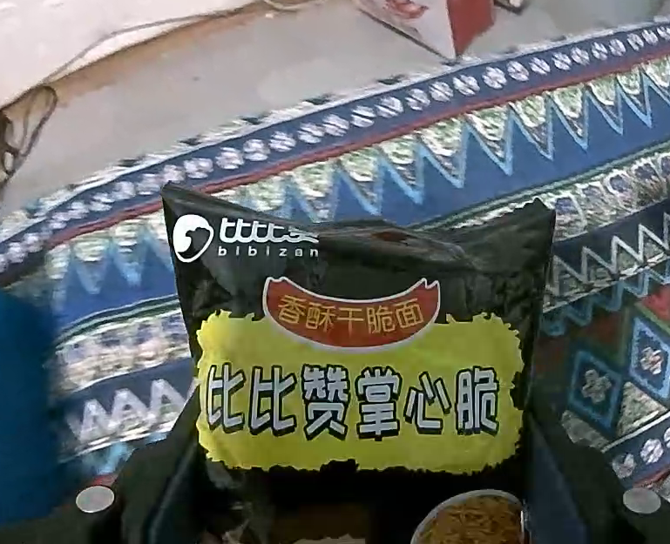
- measured depth of the spot at (246, 76): 784mm
- closest to lens, the spot at (263, 228) or the spot at (115, 23): The spot at (263, 228)
- the spot at (605, 299)/the spot at (92, 70) closer to camera: The spot at (605, 299)
- measured depth of the spot at (286, 249): 101mm
- the spot at (460, 254) distance from viewpoint: 100mm
